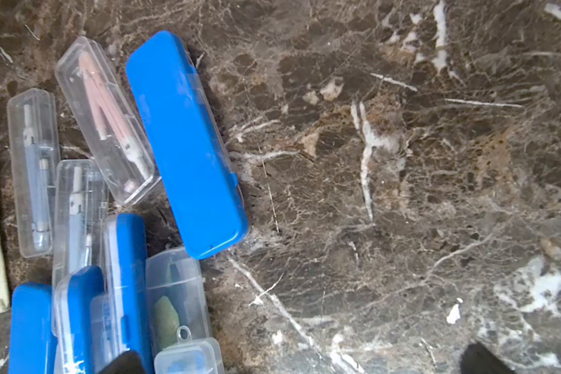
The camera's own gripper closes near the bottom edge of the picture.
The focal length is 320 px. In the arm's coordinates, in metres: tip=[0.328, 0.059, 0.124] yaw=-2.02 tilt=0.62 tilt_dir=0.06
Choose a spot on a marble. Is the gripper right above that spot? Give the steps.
Marble: pixel (468, 60)
Where the gripper would land: (363, 280)
Error right in the picture ≈ 0.062 m
Error up in the picture ≈ 0.122 m
Picture right, in the arm's axes = (cos(yaw), sin(yaw)) = (cos(-2.02), sin(-2.02)) = (-0.434, -0.901)
Picture up, in the arm's axes = (-sin(yaw), cos(yaw)) = (0.901, -0.434)
Move = error right × picture right + error up × picture up = 0.062 × (-0.434, -0.901) + 0.122 × (0.901, -0.434) = (0.083, -0.109) m
New position = tip + move = (0.328, 0.059) + (0.083, -0.109) = (0.411, -0.050) m
Length of the move = √(0.083² + (-0.109)²) = 0.137 m
Lined up (within 0.02 m)? 0.137 ≥ 0.02, so no
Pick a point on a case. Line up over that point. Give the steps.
Case: pixel (110, 126)
Where the gripper would land: (363, 280)
Error right in the picture ≈ -0.202 m
Error up in the picture ≈ 0.103 m
Picture right, in the arm's axes = (cos(yaw), sin(yaw)) = (cos(-2.02), sin(-2.02)) = (-0.434, -0.901)
Picture up, in the arm's axes = (-sin(yaw), cos(yaw)) = (0.901, -0.434)
Move = error right × picture right + error up × picture up = -0.202 × (-0.434, -0.901) + 0.103 × (0.901, -0.434) = (0.180, 0.137) m
New position = tip + move = (0.328, 0.059) + (0.180, 0.137) = (0.508, 0.196) m
Length of the move = √(0.180² + 0.137²) = 0.226 m
Lined up already (within 0.02 m)? 0.226 ≥ 0.02, so no
